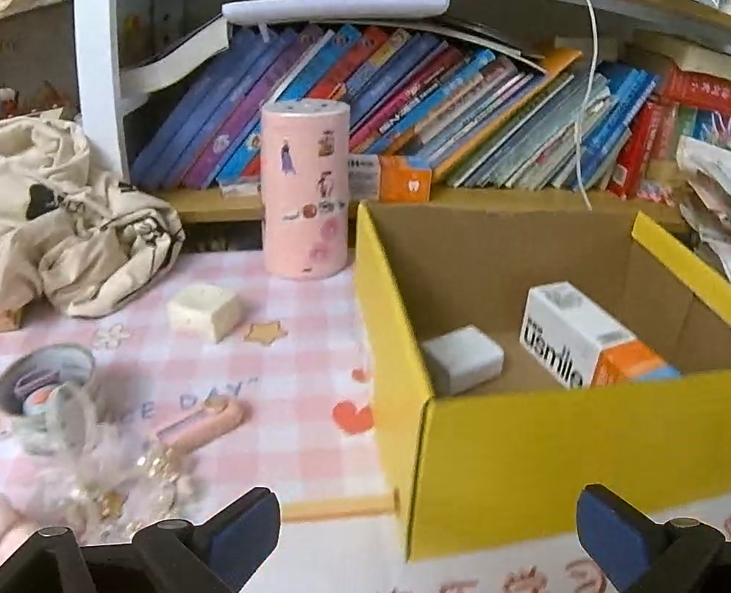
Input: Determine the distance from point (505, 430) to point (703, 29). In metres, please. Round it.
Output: 0.67 metres
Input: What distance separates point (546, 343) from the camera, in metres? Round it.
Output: 0.41 metres
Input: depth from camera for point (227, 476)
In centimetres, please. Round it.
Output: 32 centimetres
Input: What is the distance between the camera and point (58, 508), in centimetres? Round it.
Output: 28 centimetres
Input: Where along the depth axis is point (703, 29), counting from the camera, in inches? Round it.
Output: 23 inches
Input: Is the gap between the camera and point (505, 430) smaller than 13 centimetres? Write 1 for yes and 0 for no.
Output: 0
